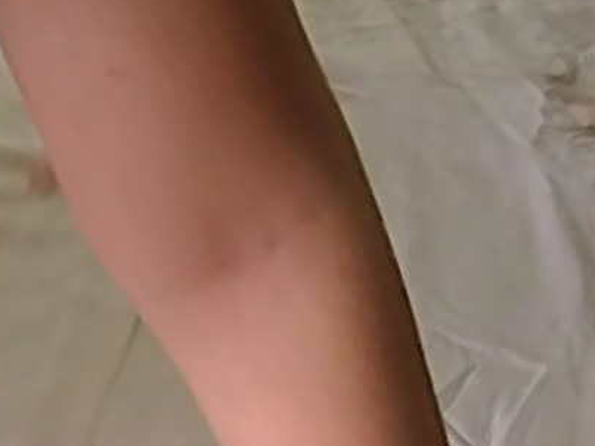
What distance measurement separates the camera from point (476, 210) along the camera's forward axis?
56.0cm

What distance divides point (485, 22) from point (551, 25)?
0.04m

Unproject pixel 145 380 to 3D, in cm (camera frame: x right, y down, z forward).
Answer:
(-7.2, 7.4, 50.1)

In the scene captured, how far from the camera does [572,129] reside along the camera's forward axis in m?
0.58

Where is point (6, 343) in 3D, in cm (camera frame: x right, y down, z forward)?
(-14.0, 5.7, 51.4)

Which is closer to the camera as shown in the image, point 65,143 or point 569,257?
point 65,143

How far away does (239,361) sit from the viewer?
0.33 metres

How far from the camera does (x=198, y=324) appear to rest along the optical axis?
324 mm

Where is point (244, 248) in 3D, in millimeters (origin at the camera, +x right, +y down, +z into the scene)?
(-16, 8, 311)

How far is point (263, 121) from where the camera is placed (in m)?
0.30

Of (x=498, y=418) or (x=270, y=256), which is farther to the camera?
(x=498, y=418)

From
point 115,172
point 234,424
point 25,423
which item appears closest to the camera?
point 115,172

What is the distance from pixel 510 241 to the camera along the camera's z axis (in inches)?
21.61

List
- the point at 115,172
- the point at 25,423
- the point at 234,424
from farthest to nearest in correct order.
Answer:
the point at 25,423
the point at 234,424
the point at 115,172

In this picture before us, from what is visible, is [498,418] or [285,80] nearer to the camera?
[285,80]

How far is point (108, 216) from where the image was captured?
12.12 inches

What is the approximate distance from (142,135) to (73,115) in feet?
0.06

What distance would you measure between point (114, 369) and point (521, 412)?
0.20 m

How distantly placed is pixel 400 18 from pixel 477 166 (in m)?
0.12

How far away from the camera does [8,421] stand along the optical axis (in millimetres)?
498

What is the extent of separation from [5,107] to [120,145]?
1.083 ft

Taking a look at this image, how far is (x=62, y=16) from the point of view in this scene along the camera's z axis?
261 mm

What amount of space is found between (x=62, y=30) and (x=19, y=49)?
23 millimetres
